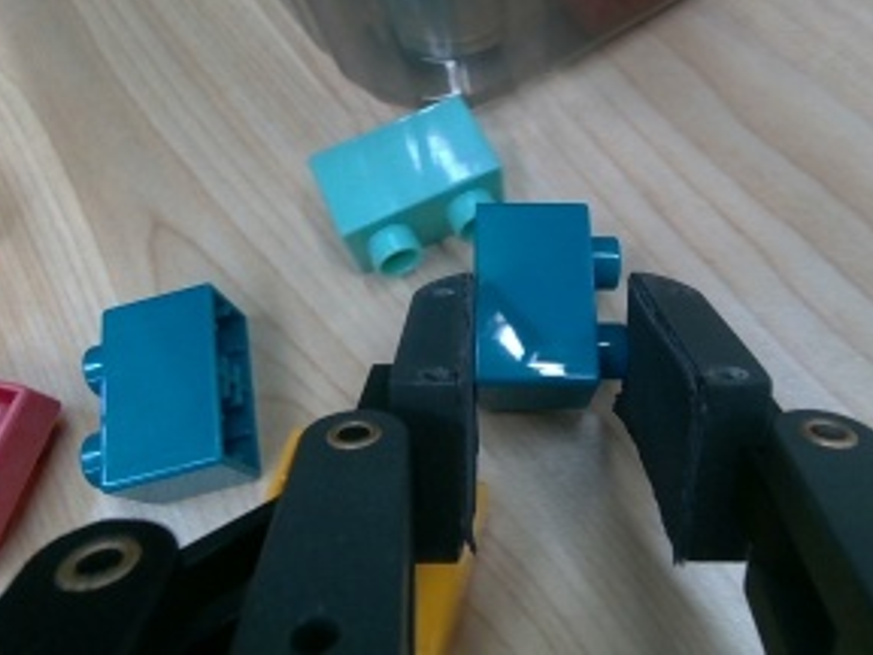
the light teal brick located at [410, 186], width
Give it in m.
~0.032 metres
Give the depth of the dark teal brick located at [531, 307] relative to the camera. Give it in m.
~0.090 metres
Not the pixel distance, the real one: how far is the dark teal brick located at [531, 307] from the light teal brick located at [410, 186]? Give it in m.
~0.041 metres
